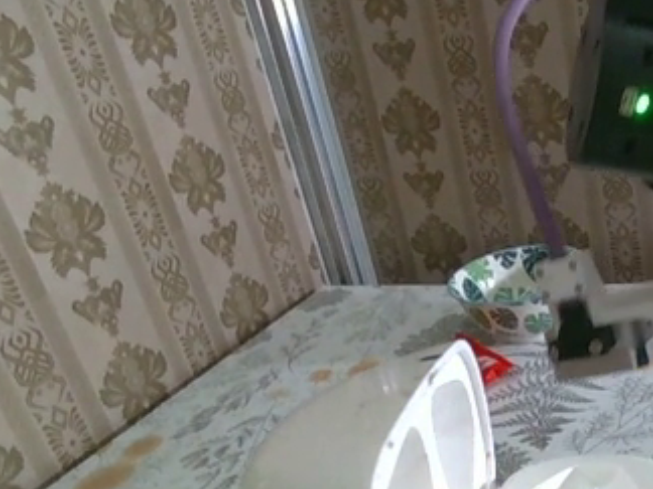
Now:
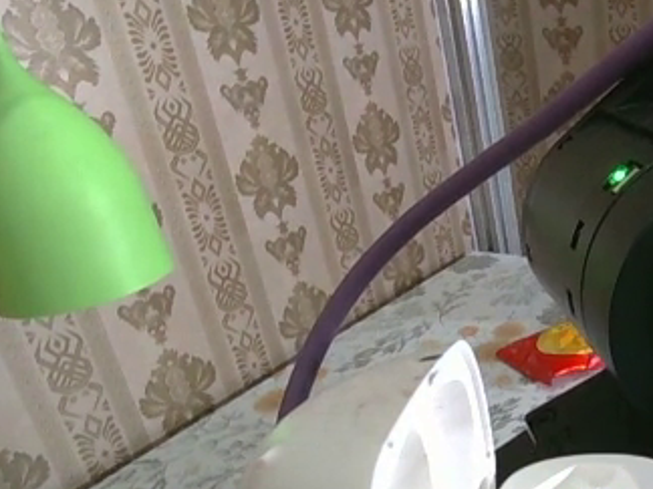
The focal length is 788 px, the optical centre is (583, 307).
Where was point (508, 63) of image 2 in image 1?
[340, 82]
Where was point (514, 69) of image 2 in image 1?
[347, 88]
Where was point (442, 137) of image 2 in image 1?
[275, 168]
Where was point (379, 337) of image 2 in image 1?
[221, 392]
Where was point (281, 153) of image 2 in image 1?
[80, 201]
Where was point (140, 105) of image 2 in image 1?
out of view
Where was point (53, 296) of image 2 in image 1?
out of view
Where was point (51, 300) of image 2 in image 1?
out of view
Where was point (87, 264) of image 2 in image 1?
out of view
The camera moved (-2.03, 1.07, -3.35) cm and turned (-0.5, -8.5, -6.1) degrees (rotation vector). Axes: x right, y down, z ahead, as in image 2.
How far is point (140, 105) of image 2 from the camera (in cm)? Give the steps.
Same point in image 1: out of view, so can't triangulate
Depth by eye: about 57.7 cm
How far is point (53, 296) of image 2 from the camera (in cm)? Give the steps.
Same point in image 1: out of view, so can't triangulate
Depth by eye: about 37.4 cm
